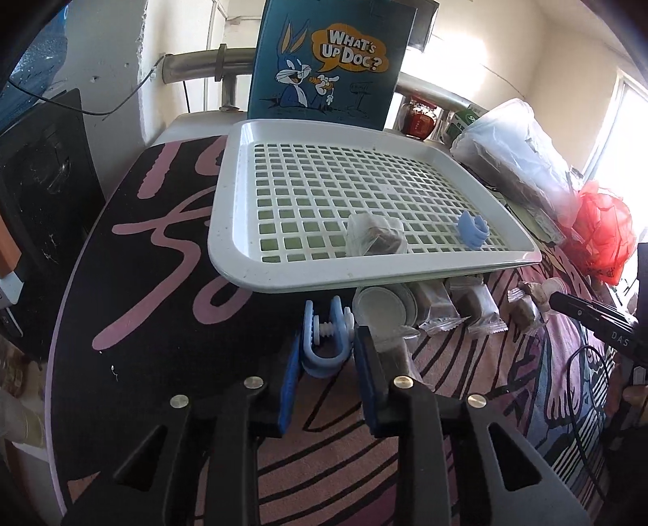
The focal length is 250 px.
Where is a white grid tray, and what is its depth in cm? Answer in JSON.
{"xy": [282, 279], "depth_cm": 11.2}
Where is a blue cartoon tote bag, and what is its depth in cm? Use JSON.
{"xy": [324, 64], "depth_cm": 31.2}
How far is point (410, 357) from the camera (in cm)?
13.3
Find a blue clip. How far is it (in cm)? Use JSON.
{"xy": [471, 231], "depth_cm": 19.7}
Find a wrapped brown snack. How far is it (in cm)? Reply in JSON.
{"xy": [375, 234], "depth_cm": 15.6}
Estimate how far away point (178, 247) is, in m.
0.15
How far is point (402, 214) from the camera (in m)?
0.22
